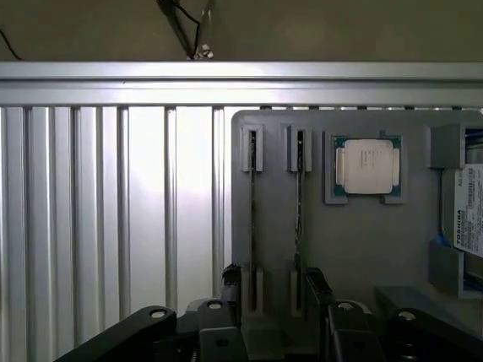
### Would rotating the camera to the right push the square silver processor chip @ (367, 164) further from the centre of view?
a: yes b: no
b

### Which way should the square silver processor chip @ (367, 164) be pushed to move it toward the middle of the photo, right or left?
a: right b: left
b

